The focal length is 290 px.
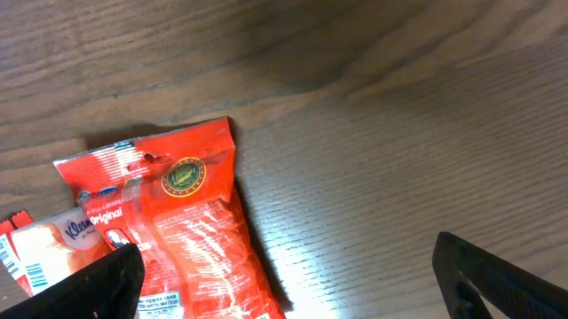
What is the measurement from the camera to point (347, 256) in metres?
0.21

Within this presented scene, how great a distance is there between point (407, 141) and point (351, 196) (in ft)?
0.18

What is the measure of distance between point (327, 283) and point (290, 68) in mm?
158

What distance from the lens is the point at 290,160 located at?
0.20 metres

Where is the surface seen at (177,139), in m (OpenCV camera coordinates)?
(-0.069, -0.012, 0.193)

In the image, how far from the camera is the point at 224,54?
198mm

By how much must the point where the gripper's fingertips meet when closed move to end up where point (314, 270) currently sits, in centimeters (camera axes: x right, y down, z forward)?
(2.5, 4.9, 11.9)

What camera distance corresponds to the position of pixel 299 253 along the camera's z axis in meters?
0.21

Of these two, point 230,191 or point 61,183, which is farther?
point 61,183

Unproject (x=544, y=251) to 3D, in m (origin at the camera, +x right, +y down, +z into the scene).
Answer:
(0.193, 0.069, 0.210)

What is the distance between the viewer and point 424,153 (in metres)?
0.20

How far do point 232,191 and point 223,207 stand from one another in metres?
0.01

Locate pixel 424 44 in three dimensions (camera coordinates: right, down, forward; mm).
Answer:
(98, -78, 196)

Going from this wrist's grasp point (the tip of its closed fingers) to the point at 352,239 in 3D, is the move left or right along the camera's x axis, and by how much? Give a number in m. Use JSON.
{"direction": "right", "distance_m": 0.052}

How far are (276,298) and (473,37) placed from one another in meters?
0.23

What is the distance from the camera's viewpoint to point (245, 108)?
202 mm

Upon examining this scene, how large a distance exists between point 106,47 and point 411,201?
241mm

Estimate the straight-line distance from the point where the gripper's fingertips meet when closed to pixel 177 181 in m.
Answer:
0.11

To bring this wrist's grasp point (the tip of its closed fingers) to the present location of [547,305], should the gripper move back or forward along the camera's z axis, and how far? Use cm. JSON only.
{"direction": "back", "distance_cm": 3.9}

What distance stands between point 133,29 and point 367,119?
0.17 metres

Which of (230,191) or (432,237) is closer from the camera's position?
(230,191)

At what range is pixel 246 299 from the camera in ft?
0.60

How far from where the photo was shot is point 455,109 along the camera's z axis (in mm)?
200

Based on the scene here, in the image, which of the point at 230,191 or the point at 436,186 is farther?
the point at 436,186

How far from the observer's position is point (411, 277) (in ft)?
0.70
